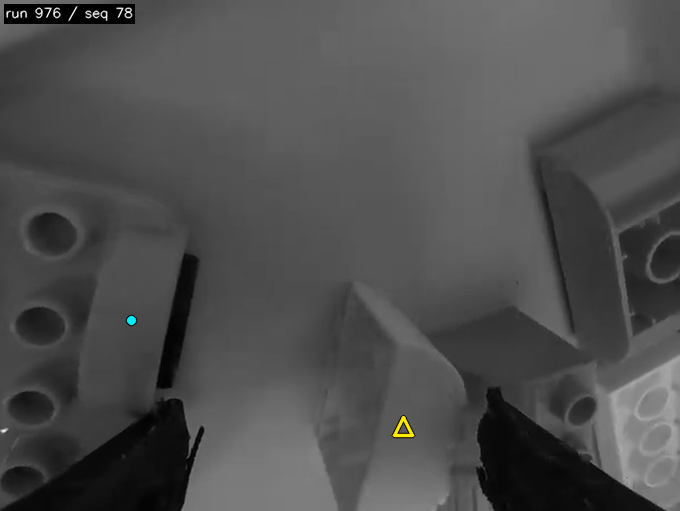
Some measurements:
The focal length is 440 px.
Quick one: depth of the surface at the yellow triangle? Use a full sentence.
The range from the camera to the surface at the yellow triangle is 8.5 cm.
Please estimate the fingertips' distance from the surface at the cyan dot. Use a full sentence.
The surface at the cyan dot is located 4.7 cm from the end effector's fingertips.
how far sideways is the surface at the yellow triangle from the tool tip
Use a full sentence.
The lateral move that lines the hand up with the surface at the yellow triangle is 1.4 cm to the right.
